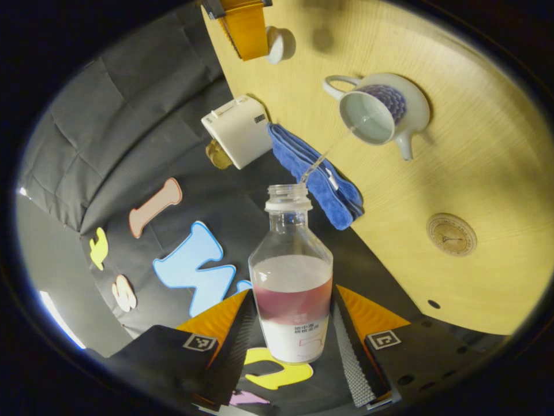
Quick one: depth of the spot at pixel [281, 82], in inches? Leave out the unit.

11.2

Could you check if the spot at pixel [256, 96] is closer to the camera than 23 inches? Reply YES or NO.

YES

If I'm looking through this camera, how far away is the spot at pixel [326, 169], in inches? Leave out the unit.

16.3

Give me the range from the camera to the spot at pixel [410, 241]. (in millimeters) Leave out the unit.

317

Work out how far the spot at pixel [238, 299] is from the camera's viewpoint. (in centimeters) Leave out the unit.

11.4

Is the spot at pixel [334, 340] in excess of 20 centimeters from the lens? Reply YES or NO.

YES

